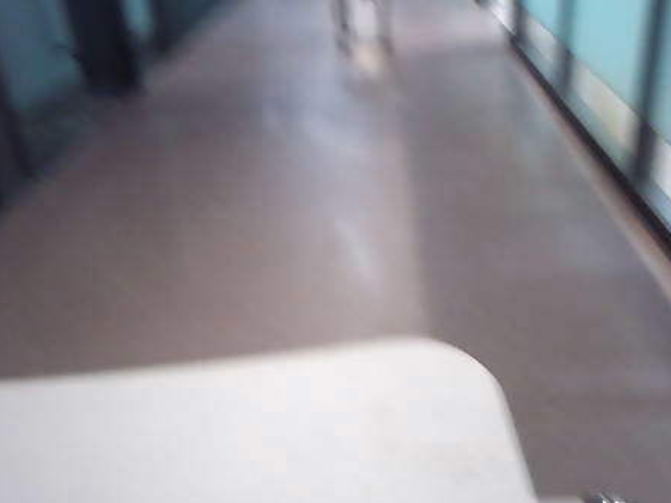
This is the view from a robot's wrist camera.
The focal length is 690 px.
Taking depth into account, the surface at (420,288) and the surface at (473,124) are 4.6 feet apart.
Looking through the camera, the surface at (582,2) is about 9.2 feet away.
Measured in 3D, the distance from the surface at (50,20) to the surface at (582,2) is 7.5 feet.
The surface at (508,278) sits 6.3 feet from the camera.
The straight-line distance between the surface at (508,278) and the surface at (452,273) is 0.5 feet.
